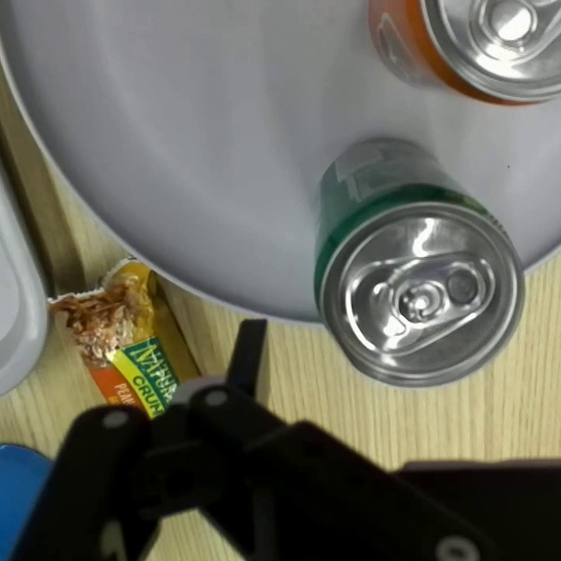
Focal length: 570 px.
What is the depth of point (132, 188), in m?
0.244
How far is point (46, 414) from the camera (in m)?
0.294
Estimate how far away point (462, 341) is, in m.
0.156
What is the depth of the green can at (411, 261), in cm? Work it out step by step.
Physical size ≈ 5.2 cm
Edge pixels: (335, 338), (473, 200)
Size in the image = √((473 - 335)² + (338 - 200)²) = 195 px
Distance = focal length × physical size / size in the image = 570 × 5.2 / 195 = 15.2 cm
